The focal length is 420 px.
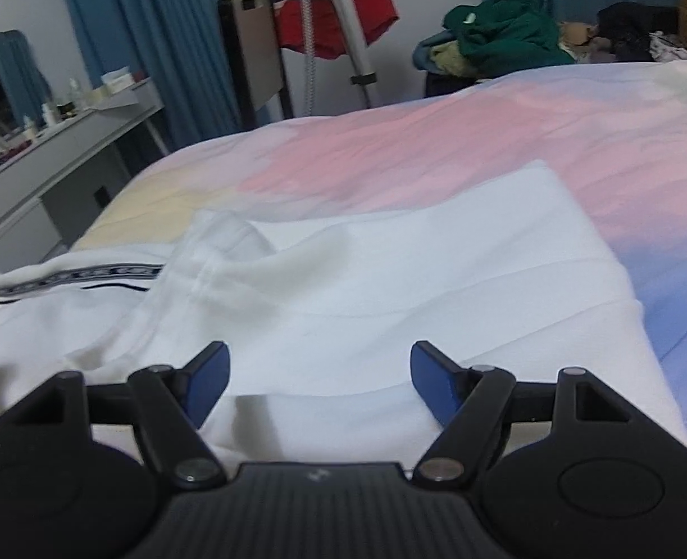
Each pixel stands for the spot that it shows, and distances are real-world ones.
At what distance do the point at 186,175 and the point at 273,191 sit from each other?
0.506 feet

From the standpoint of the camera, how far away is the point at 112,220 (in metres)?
0.53

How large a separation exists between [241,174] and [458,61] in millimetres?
1092

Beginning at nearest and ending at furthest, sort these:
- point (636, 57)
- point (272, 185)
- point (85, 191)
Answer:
1. point (272, 185)
2. point (636, 57)
3. point (85, 191)

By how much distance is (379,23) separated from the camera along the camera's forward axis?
1253 mm

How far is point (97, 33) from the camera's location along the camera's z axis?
1.68 metres

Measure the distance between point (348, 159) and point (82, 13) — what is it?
86.50 inches

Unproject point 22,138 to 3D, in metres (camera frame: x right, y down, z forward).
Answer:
(-1.438, -0.612, 1.402)

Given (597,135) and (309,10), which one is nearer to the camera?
(597,135)

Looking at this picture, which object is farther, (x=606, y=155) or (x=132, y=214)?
(x=132, y=214)

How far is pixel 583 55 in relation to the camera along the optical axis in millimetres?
1134

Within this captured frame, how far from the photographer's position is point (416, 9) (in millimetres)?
1507

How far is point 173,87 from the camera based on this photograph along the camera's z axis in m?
1.83

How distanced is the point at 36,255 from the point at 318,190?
1180mm

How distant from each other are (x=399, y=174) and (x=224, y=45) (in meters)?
0.78

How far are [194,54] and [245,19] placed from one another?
0.96 meters

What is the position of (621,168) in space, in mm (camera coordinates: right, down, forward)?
(278, -104, 341)

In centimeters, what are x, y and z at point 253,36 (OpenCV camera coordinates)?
(-25.0, -68.7, 103.0)

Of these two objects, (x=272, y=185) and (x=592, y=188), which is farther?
(x=272, y=185)

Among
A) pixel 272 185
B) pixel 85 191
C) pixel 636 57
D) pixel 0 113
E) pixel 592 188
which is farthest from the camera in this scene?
pixel 85 191

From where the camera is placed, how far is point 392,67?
1665mm

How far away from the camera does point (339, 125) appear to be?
0.56 meters

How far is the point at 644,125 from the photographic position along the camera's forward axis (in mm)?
386
